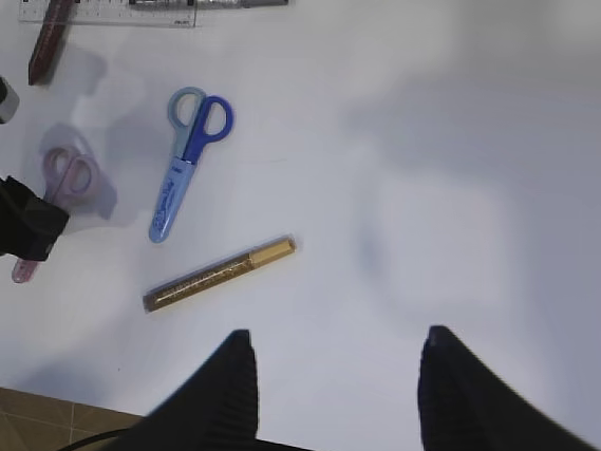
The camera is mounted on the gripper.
what's the side-to-side gap from the fingers to the scissors seen at (193, 136)
[m] Answer: 0.103 m left
From this vantage point, how far off is the dark red pen? [m] Answer: 0.429 m
What is the depth gap between the gripper fingertips and the ruler, along the approach direction only? [m] Answer: 0.358 m
My hand camera: how far up or down to the ruler from my aim? [m] Answer: 0.058 m up
